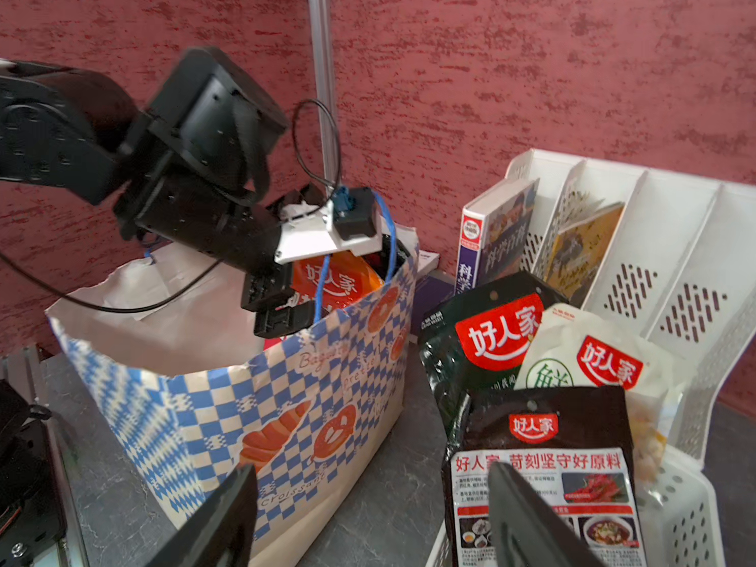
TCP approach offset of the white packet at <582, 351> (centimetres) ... 23.2
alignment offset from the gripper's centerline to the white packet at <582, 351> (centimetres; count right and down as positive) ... +22.1, +12.4
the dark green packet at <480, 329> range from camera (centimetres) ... 34.2
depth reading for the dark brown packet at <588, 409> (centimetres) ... 32.2
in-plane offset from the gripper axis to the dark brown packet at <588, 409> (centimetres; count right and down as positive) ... +20.6, +15.0
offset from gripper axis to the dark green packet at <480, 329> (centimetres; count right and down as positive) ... +11.0, +9.7
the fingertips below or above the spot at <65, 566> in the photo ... above
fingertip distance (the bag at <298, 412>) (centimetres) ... 17.9
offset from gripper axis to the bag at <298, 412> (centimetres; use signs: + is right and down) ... -5.5, +10.7
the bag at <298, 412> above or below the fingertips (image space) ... above
